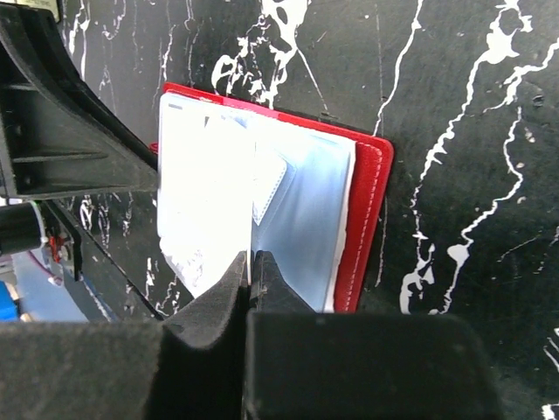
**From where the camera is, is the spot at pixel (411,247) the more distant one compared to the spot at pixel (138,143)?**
nope

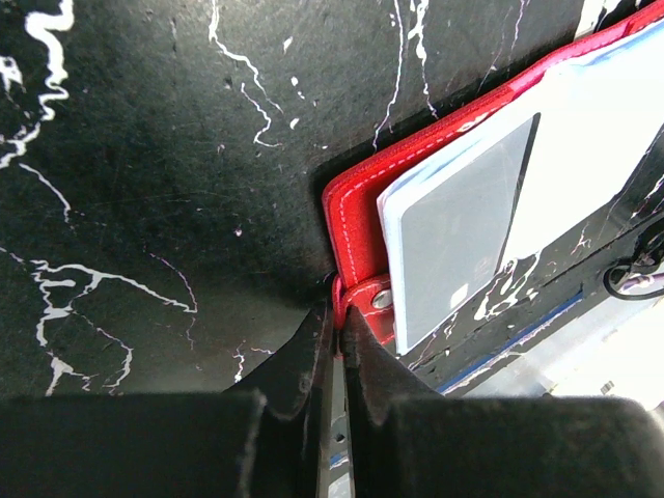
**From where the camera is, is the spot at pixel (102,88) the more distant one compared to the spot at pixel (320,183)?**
nope

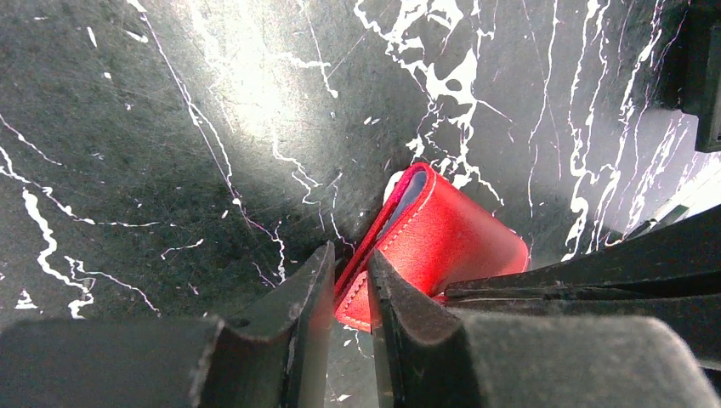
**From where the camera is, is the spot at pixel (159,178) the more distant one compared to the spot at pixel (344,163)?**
nope

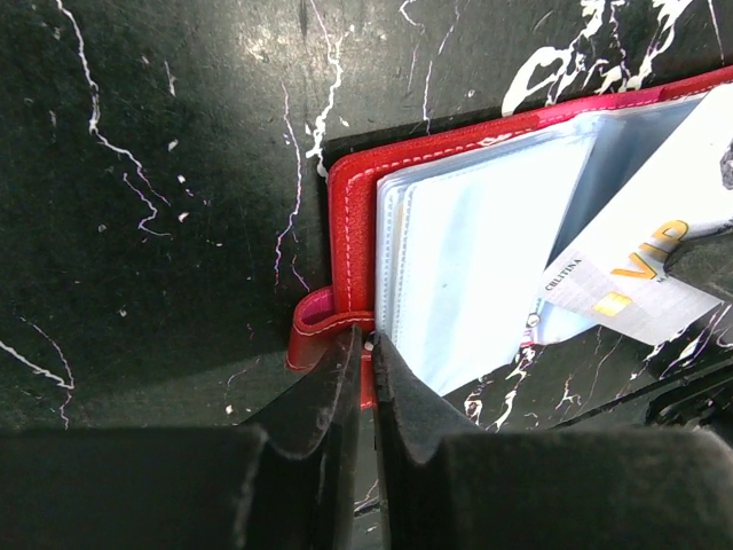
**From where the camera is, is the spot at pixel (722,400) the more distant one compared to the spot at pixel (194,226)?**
yep

